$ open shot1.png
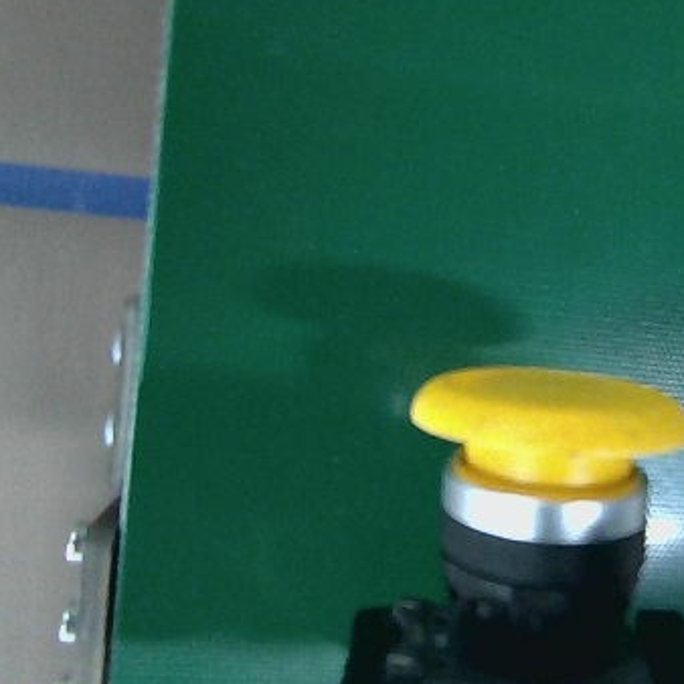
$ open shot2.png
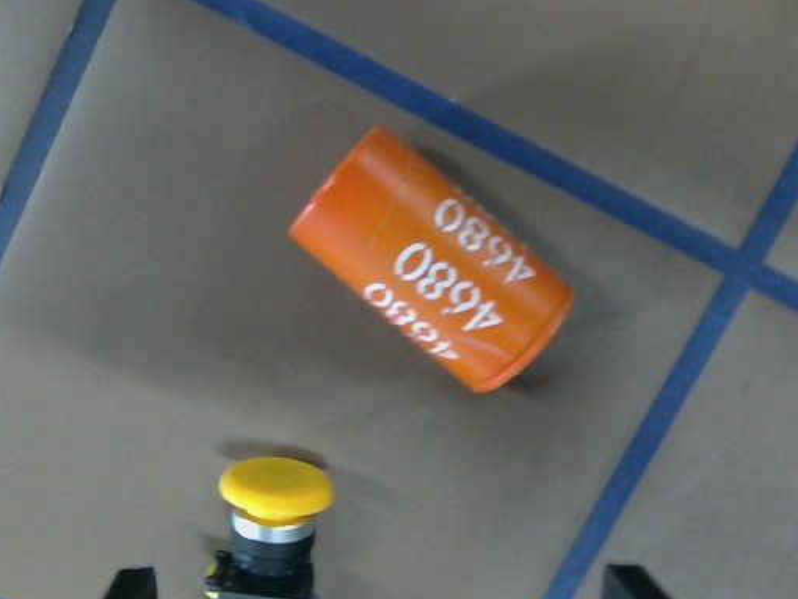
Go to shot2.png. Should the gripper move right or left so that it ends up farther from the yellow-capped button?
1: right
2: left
1
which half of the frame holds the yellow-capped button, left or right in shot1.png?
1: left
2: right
2
